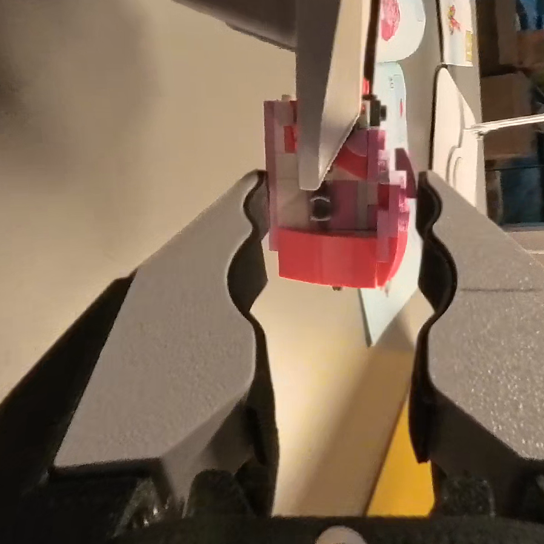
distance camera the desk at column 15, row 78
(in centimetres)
approximately 15.7 centimeters

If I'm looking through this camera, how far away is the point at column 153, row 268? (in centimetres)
approximately 10.2 centimeters

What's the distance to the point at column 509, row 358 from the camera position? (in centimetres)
approximately 7.4 centimeters

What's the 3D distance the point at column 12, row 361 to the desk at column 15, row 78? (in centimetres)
approximately 8.6 centimeters

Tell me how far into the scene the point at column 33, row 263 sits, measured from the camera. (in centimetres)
approximately 16.6 centimeters

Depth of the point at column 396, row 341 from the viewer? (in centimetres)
approximately 39.5 centimeters

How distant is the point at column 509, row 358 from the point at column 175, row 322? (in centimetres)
approximately 5.6 centimeters

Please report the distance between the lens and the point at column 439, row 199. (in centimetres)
approximately 11.1 centimeters

